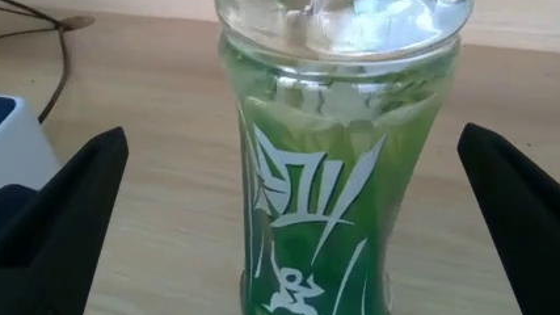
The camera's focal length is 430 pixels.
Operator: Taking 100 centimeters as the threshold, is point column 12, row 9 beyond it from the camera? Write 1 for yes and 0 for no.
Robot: 0
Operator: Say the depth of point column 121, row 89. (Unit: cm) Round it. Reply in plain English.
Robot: Point column 121, row 89 is at a depth of 39 centimeters.
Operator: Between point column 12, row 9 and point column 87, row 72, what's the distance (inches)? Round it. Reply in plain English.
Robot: Measured in 3D, the distance from point column 12, row 9 to point column 87, row 72 is 9 inches.
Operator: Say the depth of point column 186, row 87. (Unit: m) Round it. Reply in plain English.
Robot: Along the camera's viewing axis, point column 186, row 87 is 0.39 meters out.
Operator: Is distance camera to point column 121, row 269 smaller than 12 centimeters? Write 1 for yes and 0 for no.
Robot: 0
